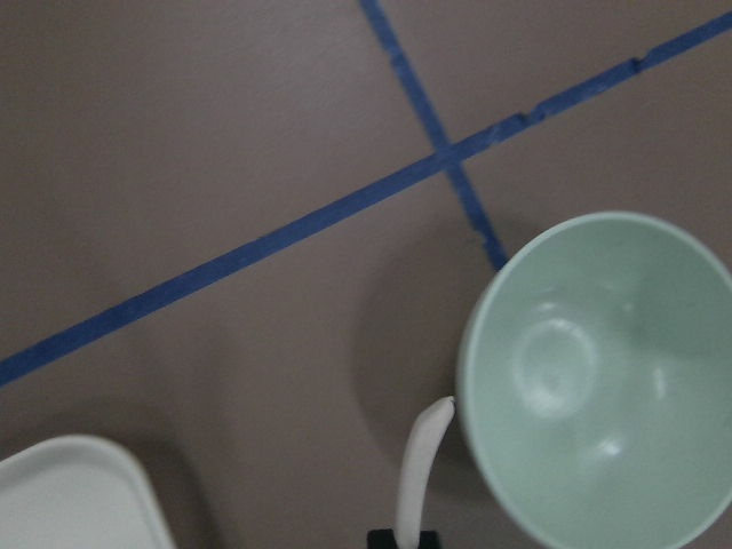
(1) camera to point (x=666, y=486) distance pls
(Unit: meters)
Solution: Maybe 0.255 meters.
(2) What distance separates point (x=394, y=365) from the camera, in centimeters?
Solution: Somewhere near 26.7 centimeters.
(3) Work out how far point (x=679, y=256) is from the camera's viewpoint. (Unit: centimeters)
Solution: 25.8 centimeters, roughly.
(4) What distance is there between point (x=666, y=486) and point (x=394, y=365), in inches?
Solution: Around 5.6 inches.
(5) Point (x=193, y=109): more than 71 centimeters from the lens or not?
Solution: No.
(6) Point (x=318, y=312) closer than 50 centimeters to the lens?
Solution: Yes.
